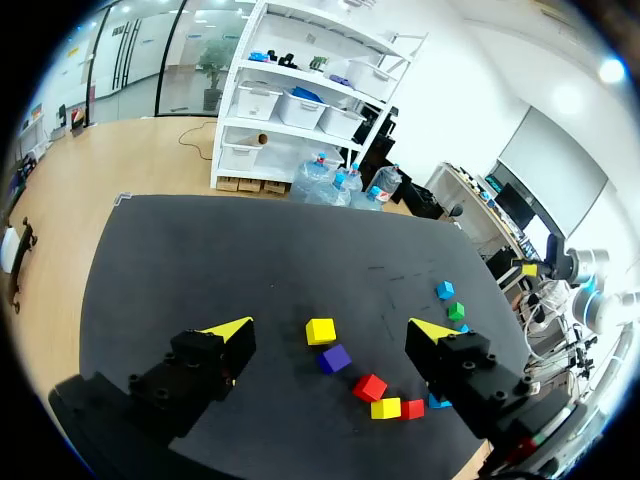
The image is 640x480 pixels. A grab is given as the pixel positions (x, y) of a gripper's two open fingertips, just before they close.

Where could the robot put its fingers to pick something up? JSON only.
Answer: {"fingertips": [[450, 301], [455, 325]]}

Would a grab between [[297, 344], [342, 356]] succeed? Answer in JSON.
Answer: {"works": false, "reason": "finger_hits_object"}

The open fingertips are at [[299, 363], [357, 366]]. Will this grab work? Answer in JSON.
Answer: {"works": true}

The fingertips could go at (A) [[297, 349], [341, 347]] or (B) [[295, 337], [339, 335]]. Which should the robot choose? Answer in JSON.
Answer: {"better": "B", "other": "blocked"}

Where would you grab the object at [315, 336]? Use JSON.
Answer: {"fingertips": [[296, 349], [334, 319]]}

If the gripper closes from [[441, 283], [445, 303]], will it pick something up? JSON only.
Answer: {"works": true}

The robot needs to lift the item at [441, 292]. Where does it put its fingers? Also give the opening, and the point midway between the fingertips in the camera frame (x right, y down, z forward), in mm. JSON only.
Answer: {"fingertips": [[436, 281], [449, 302]], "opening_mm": 63, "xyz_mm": [279, 117, 456]}

